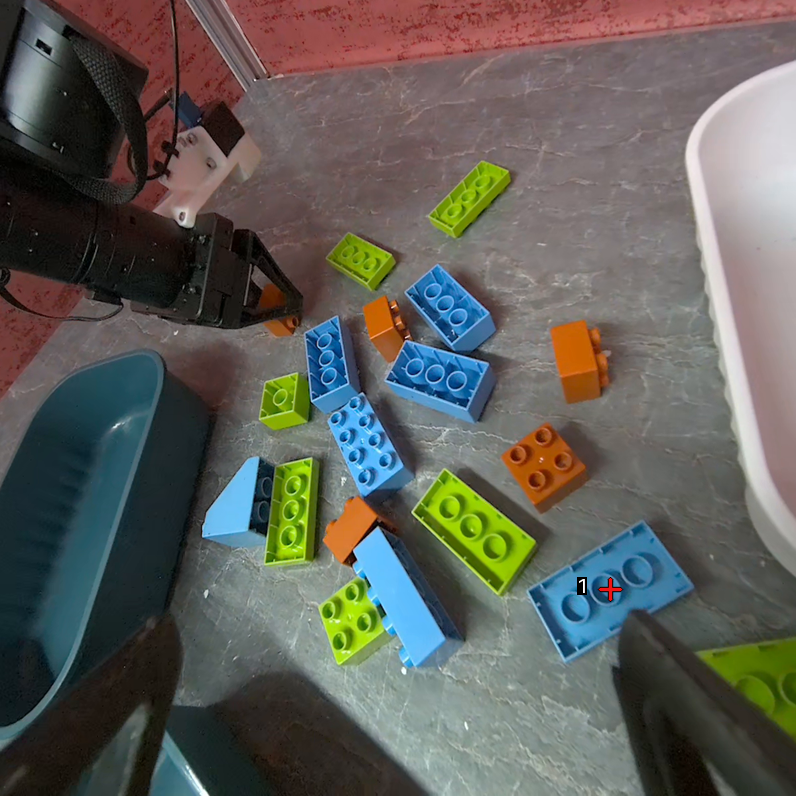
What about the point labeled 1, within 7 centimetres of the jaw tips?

No

